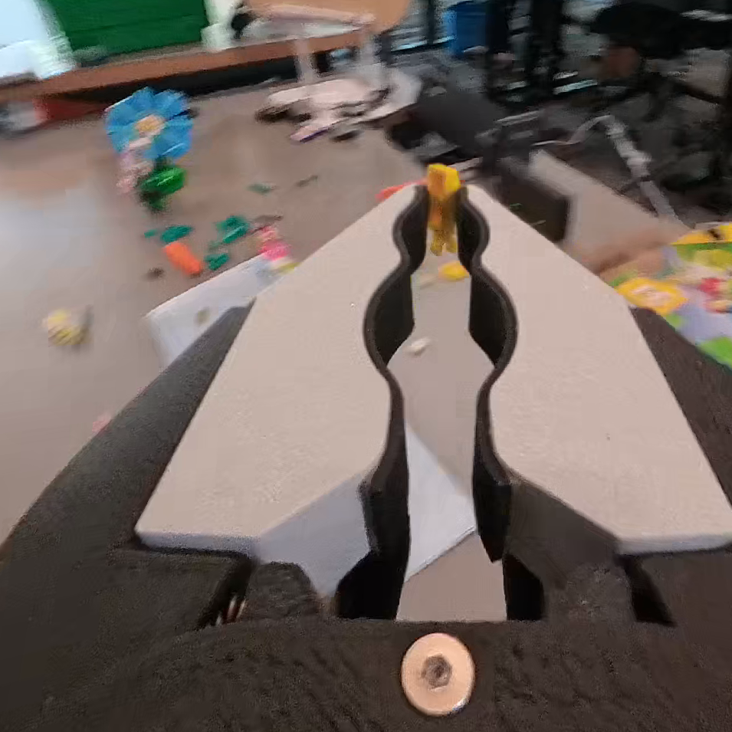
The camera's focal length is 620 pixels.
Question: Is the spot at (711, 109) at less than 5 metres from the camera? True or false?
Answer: true

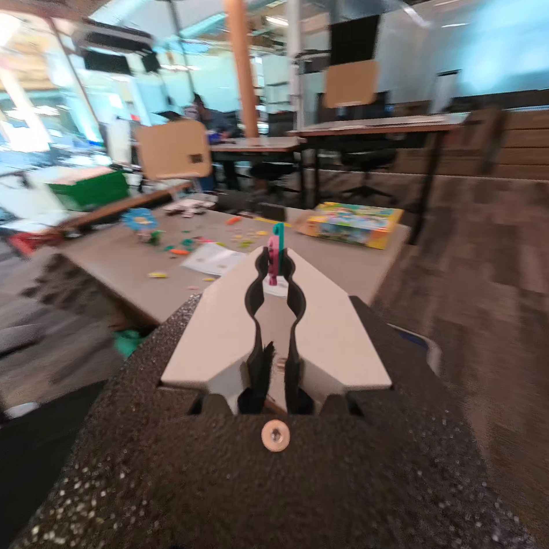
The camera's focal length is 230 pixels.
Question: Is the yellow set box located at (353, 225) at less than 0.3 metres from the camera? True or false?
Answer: false

